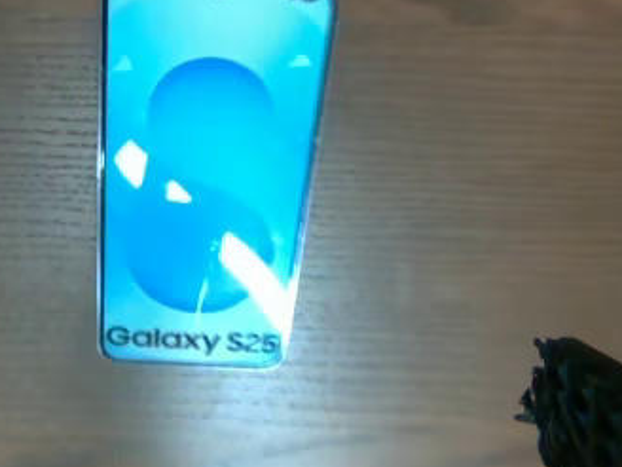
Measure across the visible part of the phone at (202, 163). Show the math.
Actual size ≈ 6.9 cm
Opposite edges: (99, 158), (311, 170)
Size in the image = sqrt((311 - 99)^2 + (170 - 158)^2) = 212 px
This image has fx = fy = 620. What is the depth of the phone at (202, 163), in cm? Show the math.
Depth = focal length * actual size / size in the image = 620 * 6.9 / 212 = 20.2 cm
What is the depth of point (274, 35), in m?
0.186
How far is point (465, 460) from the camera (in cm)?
28.2
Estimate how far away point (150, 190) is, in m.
0.203
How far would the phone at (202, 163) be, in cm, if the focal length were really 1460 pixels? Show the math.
Depth = focal length * actual size / size in the image = 1460 * 6.9 / 212 = 47.5 cm
